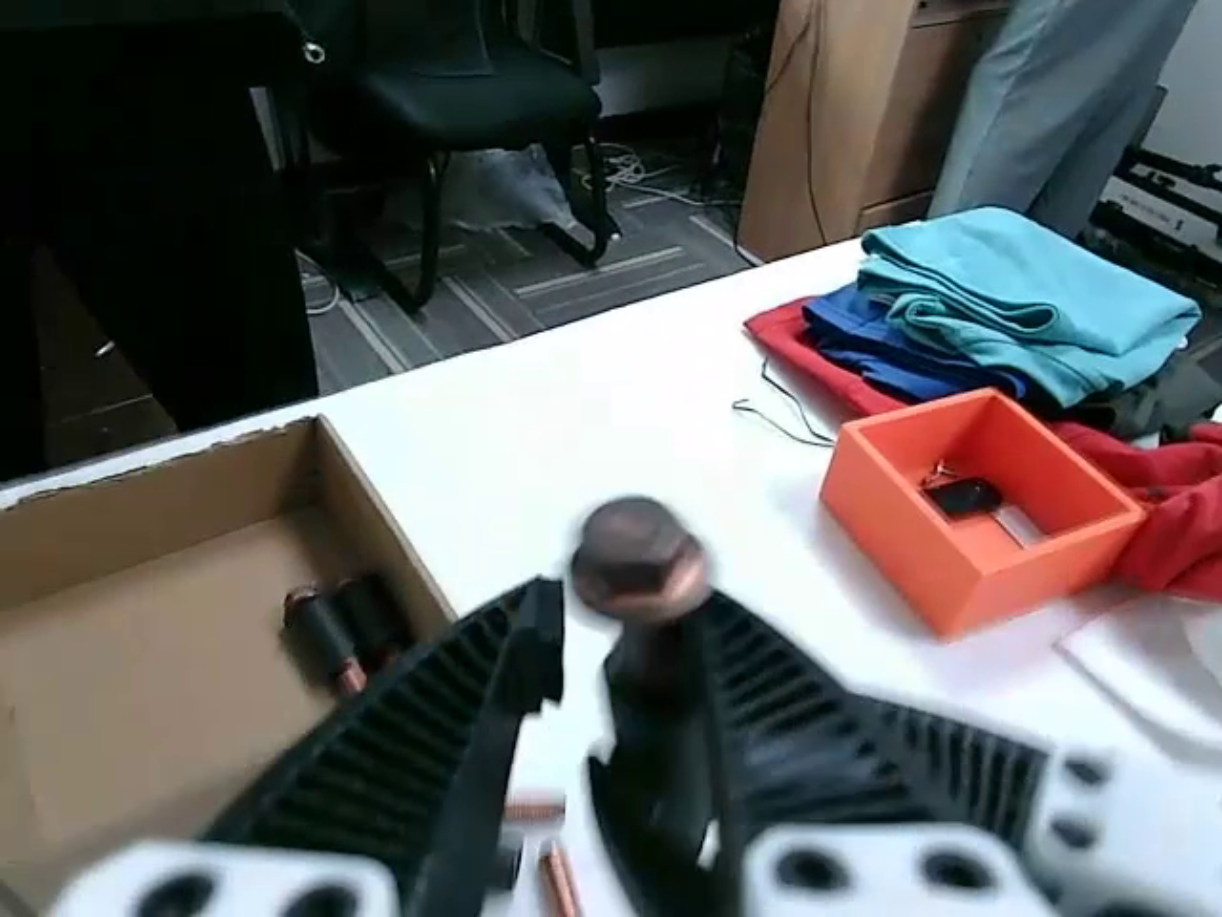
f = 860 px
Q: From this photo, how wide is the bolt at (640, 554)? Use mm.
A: 20 millimetres
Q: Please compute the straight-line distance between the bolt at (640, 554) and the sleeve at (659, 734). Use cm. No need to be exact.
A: 3 centimetres
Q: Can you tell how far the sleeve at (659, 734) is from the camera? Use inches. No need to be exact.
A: 5 inches
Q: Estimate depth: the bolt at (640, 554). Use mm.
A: 120 millimetres
